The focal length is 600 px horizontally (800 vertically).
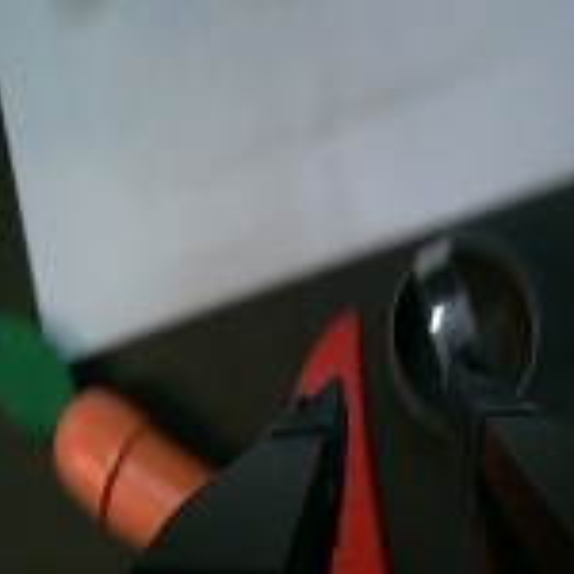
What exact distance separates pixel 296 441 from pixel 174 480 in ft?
0.623

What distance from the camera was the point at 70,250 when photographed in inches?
12.76

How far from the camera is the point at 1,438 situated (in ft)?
1.078

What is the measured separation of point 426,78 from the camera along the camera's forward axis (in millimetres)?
286

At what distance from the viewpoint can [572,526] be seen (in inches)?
2.89

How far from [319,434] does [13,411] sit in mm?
260

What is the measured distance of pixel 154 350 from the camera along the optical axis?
309mm

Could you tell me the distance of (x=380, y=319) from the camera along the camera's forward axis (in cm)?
28.1

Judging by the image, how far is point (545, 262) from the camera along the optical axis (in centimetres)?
26.2

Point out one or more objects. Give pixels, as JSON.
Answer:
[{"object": "metal cutter", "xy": [468, 323]}]

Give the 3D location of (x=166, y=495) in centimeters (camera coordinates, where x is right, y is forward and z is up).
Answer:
(-5.5, 28.1, -7.2)

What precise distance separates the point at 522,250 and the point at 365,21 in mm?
114

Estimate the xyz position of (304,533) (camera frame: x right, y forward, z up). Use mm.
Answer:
(3, 89, -28)

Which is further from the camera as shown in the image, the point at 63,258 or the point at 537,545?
the point at 63,258

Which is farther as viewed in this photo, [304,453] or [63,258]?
[63,258]

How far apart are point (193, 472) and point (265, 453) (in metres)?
0.192

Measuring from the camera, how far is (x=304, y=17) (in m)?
0.306
